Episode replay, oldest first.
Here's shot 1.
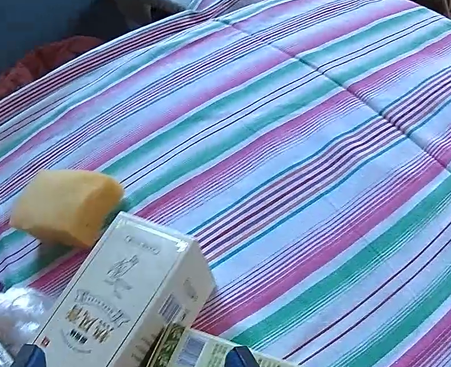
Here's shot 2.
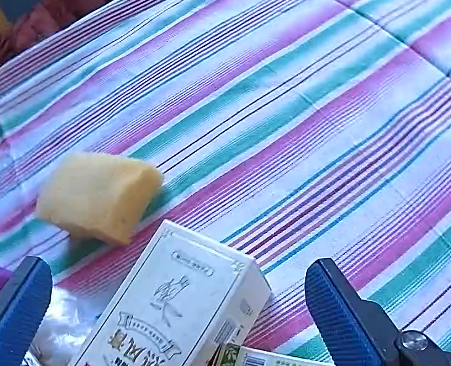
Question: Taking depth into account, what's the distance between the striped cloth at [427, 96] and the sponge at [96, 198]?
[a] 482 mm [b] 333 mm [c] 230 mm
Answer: c

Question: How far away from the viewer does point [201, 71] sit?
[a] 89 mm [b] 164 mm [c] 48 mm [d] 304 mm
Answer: d

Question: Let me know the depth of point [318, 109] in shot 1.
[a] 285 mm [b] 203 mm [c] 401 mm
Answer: a

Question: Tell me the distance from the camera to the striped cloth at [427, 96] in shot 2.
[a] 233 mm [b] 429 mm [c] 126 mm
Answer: a

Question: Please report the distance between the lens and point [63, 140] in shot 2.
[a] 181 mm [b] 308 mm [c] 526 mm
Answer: b

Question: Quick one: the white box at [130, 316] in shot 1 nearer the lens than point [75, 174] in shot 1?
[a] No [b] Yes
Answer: b

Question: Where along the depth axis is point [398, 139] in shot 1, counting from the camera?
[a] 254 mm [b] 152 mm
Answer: a

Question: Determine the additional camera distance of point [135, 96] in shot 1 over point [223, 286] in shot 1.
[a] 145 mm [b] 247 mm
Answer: a

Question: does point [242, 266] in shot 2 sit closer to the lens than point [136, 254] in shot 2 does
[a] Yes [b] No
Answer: a

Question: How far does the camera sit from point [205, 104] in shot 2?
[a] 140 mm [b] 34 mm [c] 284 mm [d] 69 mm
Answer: c

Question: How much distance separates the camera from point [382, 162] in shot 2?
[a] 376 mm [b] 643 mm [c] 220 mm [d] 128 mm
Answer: c

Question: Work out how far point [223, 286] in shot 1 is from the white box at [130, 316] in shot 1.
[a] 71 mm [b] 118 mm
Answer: a

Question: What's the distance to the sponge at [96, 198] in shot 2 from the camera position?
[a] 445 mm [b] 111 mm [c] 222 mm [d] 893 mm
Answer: c

